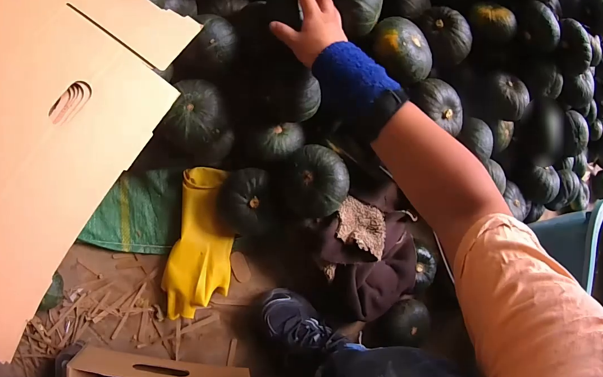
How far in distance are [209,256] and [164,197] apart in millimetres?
123

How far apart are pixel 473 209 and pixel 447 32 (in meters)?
0.324

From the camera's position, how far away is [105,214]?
1.655 feet

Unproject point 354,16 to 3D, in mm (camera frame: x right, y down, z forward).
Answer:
(84, -235, 437)

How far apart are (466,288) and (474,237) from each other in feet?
0.138

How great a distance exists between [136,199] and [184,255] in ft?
0.416

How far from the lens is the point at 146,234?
1.701 feet

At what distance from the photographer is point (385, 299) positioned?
0.534m

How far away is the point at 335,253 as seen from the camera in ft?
1.667

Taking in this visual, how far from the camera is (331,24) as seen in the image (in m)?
0.385

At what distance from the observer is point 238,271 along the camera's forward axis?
557 mm

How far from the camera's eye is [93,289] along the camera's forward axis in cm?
48.8

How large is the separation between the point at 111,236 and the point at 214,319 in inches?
8.71

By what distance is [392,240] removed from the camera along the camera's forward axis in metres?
0.531

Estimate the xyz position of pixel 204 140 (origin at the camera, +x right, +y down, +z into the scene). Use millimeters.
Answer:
(-130, -64, 447)

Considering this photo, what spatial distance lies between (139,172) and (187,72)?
19.2 cm

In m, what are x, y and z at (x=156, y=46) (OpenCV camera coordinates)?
(-0.152, -0.155, 0.328)

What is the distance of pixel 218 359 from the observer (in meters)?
0.530
